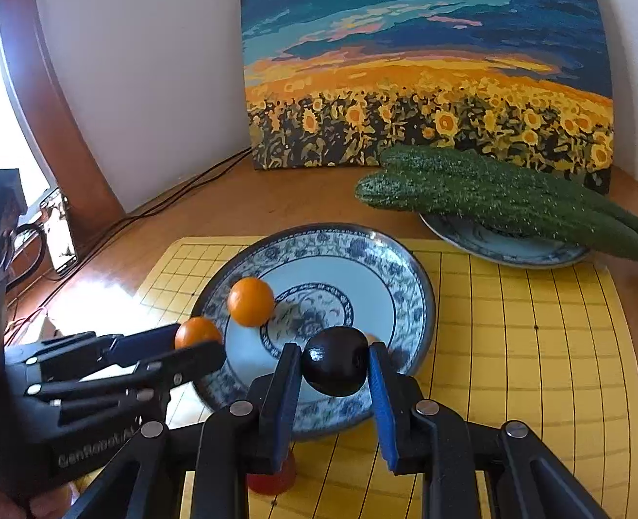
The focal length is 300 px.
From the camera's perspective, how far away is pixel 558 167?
0.248m

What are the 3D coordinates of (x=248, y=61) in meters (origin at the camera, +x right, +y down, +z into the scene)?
(-0.107, -0.290, 0.361)

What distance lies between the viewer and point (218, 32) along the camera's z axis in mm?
366

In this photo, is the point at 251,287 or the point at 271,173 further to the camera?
the point at 271,173

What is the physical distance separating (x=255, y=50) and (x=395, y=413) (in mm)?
456

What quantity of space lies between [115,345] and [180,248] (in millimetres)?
204

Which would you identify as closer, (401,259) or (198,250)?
(401,259)

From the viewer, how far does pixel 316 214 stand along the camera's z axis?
312 millimetres

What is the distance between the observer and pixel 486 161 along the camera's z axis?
21.1 centimetres

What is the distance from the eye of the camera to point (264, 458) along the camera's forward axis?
6.3cm

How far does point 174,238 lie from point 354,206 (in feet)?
0.771

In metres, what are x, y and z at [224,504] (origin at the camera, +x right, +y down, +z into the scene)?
(-0.020, 0.048, 0.043)

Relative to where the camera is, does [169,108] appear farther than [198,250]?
Yes

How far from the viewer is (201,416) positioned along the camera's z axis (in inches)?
6.75

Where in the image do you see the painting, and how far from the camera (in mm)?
[428, 60], 268 mm

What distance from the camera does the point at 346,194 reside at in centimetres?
32.6

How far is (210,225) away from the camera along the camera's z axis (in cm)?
35.4

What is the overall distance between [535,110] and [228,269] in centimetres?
36.0
